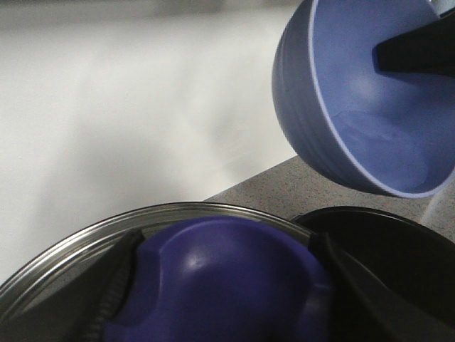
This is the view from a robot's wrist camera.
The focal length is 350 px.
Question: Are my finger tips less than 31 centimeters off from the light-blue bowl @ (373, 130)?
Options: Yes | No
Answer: Yes

